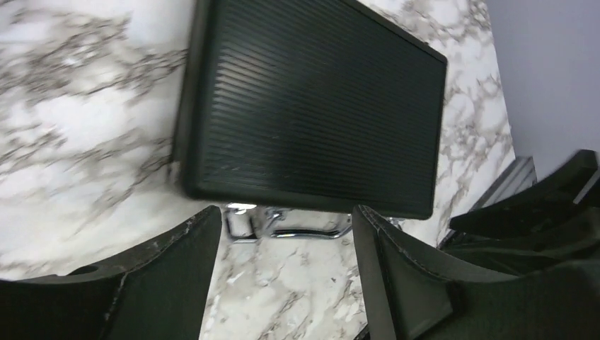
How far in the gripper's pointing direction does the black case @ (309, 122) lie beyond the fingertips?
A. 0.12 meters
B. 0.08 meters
A
